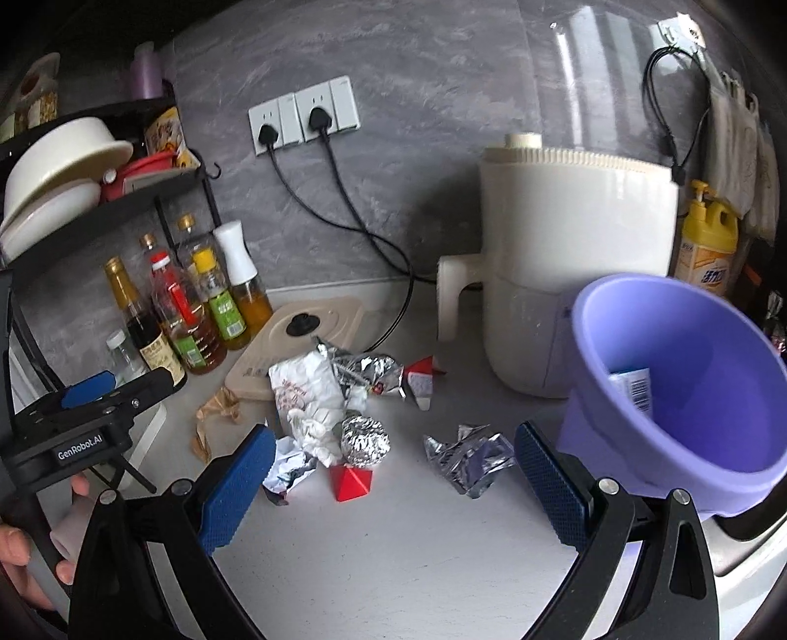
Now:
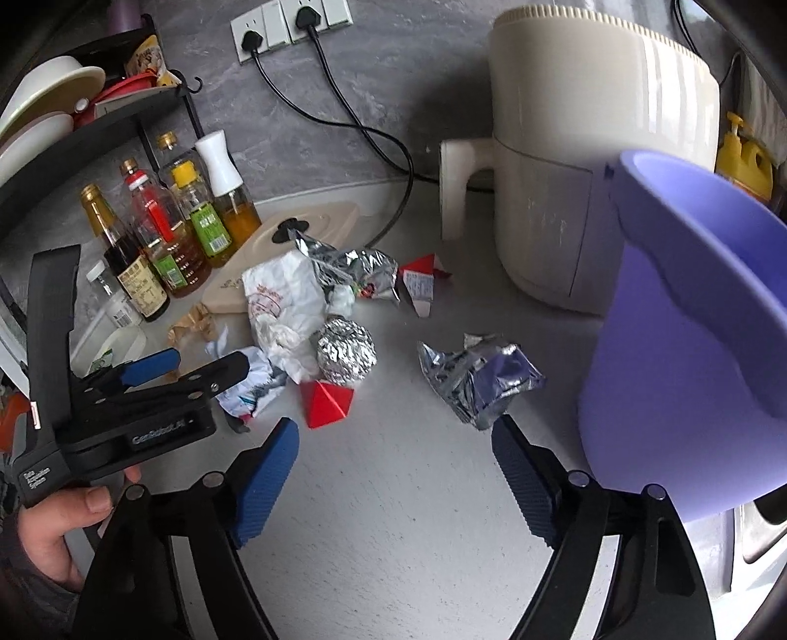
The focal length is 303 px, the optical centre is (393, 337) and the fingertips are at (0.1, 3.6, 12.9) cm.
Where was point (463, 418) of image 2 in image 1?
[460, 491]
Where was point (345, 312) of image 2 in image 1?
[360, 407]
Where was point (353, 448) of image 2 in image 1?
[375, 515]
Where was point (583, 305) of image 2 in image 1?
[554, 393]
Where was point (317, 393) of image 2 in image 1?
[345, 474]
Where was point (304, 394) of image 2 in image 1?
[332, 475]
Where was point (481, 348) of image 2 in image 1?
[472, 439]
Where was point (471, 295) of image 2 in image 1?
[463, 390]
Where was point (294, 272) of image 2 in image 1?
[315, 371]
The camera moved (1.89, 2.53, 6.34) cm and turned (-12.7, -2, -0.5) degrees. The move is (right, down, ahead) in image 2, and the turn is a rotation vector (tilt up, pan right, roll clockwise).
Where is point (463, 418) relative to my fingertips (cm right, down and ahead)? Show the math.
Match in image 1: (460, 491)
Lens distortion: too large to triangulate
Depth by eye ~ 16.5 cm
Right of the camera ~ 4.0 cm
Down from the camera ~ 4.6 cm
Offset = (right, down, depth) - fingertips = (4.0, 4.6, 16.5) - (0.1, 3.6, 12.9) = (3.9, 1.0, 3.6) cm
Would the fingertips close on that exact spot? no
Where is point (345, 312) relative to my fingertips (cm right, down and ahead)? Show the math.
Match in image 1: (360, 407)
Lens distortion: small
Without the rotation = (360, 407) rotated by (12.7, 2, 0.5) degrees = (371, 338)
Disparity in x = 371 - 345 = 26 px
Pixels from centre = 371 - 393 = -22 px
Depth = (focal length * move right - pixels from centre * move ahead) / disparity = (303 * 1.89 - (-22) * 6.34) / 26 = (572.67 - (-139.48)) / 26 = 712.15 / 26 = 27.4 cm
Right of the camera = (x - centre x) * depth / focal length = (345 - 393) * 27.4 / 303 = -4.3 cm
Down from the camera = (y - centre y) * depth / focal length = (312 - 337) * 27.4 / 303 = -2.3 cm
Offset = (right, down, depth) - fingertips = (-4.3, -2.3, 27.4) - (0.1, 3.6, 12.9) = (-4.4, -5.9, 14.5) cm
Would the fingertips close on that exact spot? no
